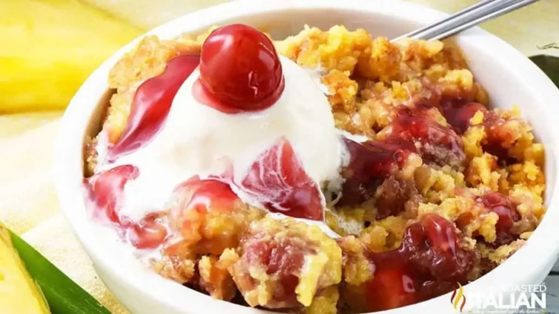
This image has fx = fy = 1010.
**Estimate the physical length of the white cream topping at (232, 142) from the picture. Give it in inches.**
2.4 in

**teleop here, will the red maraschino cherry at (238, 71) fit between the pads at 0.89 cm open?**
no

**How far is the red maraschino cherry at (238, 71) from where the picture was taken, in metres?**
0.244 m

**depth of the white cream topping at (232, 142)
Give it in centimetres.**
25.2 cm

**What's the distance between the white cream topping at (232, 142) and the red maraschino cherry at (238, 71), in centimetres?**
1.9 cm

